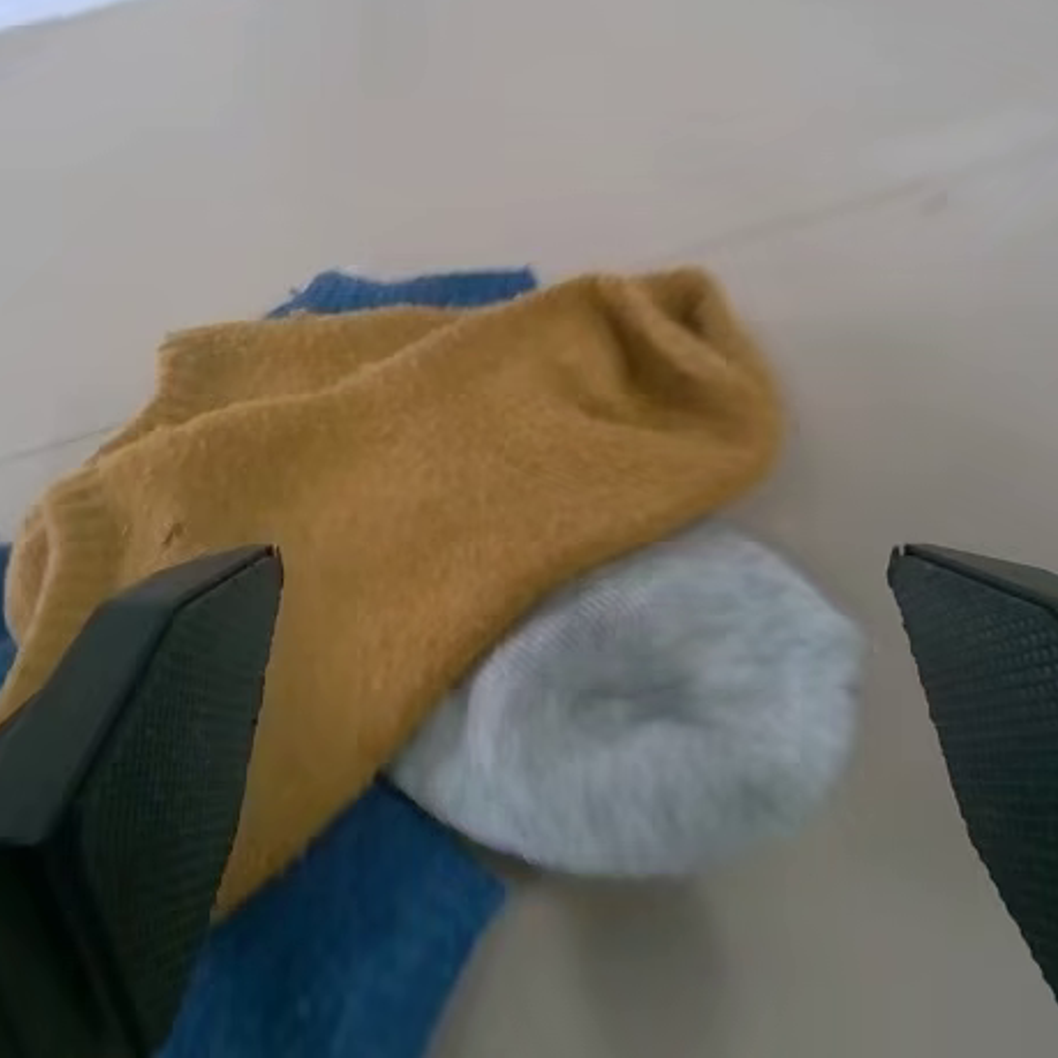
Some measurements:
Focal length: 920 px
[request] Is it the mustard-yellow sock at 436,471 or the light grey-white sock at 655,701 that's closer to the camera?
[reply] The light grey-white sock
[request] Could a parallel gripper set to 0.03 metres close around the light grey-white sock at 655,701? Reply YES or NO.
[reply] NO
